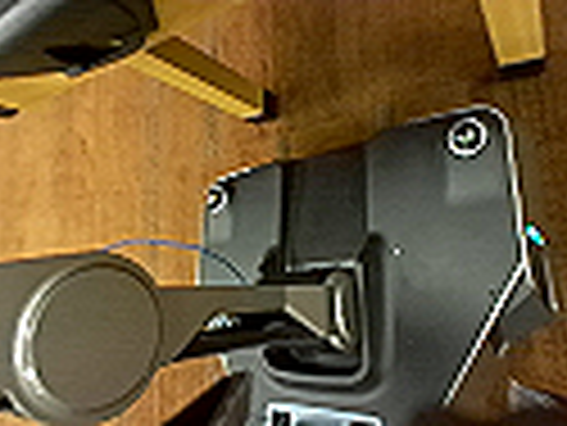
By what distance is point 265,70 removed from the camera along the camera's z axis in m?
1.241

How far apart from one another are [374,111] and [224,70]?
38.5 cm

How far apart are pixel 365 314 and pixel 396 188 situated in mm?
206

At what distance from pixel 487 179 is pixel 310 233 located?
326mm

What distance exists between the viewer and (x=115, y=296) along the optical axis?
344mm

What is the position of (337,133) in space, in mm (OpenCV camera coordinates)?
(143, -207, 1059)

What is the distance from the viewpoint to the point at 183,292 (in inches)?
16.10

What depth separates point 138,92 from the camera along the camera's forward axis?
5.497 ft

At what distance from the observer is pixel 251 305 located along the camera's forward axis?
1.548 feet

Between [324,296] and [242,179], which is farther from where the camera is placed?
[242,179]

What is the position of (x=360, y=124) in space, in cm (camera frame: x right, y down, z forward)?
(19.5, -22.3, 101.9)

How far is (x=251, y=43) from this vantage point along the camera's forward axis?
128.7 cm

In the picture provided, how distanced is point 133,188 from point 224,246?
35.38 inches

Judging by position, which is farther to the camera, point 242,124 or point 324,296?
point 242,124

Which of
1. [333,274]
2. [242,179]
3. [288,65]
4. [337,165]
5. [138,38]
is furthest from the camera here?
[288,65]

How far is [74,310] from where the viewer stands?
0.322 meters

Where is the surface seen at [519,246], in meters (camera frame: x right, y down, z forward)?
(0.308, 0.045, 0.512)

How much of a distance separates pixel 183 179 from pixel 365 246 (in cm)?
94.1

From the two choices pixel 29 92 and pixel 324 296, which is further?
pixel 29 92

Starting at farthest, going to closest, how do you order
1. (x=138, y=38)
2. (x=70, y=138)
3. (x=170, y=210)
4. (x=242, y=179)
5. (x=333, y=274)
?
(x=70, y=138) > (x=170, y=210) > (x=242, y=179) > (x=333, y=274) > (x=138, y=38)

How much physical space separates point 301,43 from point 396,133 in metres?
0.627

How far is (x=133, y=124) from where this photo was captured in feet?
5.479

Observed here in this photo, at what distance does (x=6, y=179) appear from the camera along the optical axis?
2.415m
